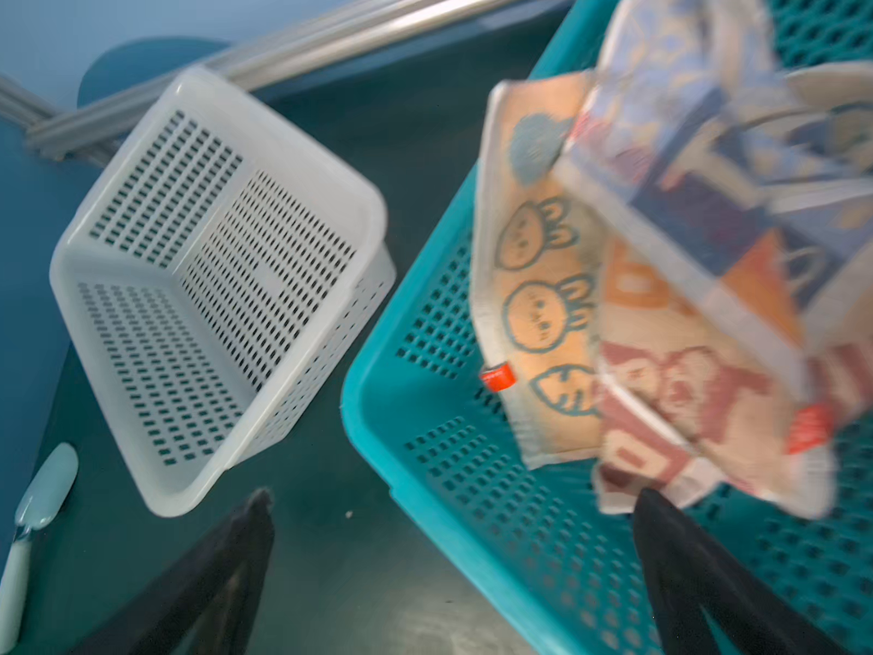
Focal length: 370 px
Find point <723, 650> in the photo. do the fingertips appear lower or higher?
The fingertips are higher in the photo.
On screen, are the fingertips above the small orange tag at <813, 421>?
No.
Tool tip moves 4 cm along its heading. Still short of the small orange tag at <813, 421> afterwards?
yes
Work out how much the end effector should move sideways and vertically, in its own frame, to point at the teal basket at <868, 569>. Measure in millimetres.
The alignment correction needed for the teal basket at <868, 569> in the gripper's own frame is 188 mm to the right and 84 mm down.
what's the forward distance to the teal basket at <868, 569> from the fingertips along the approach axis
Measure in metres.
0.032 m along the approach axis.
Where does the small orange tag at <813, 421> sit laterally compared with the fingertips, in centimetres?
My estimate is 16.3 cm to the right.
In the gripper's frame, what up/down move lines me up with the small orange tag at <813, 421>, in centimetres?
In gripper coordinates, the vertical correction needed to align with the small orange tag at <813, 421> is 2.8 cm down.
